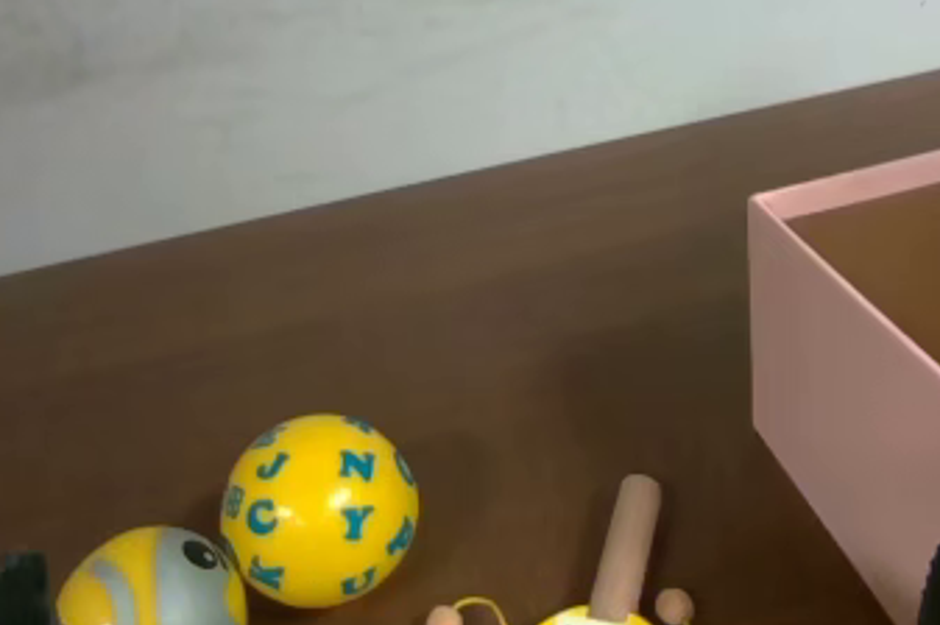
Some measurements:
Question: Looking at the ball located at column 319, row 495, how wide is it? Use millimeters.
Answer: 62 millimeters

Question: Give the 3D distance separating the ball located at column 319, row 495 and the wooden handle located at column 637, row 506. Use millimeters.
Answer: 109 millimeters

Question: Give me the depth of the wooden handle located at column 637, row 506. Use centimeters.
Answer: 31.3 centimeters

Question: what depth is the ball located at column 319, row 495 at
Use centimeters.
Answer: 28.1 centimeters

